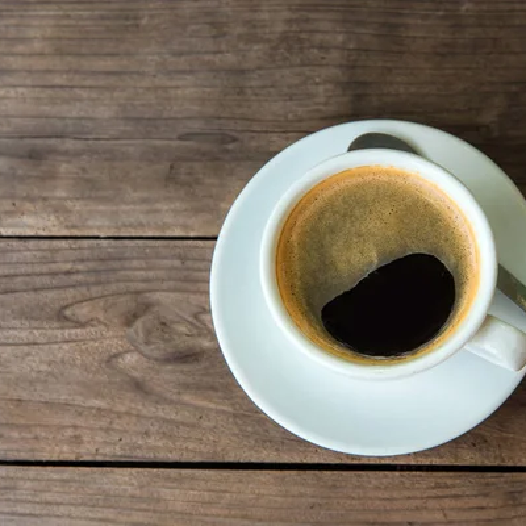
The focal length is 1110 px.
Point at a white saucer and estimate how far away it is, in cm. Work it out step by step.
Location: (329, 389)
Opposite edges: (266, 413), (505, 174)
Size in the image = √((505 − 266)² + (413 − 174)²) = 338 px
Actual size ≈ 14.3 cm
Depth = focal length × actual size / size in the image = 1110 × 14.3 / 338 = 47.0 cm
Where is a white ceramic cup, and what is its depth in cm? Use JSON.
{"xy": [476, 314], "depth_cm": 43.5}
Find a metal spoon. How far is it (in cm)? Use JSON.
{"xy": [505, 275], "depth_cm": 46.5}
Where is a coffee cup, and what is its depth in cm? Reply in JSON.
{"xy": [405, 228], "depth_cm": 47.3}
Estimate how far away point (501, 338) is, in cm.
43.2
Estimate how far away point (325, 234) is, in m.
0.468
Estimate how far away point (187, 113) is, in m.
0.536
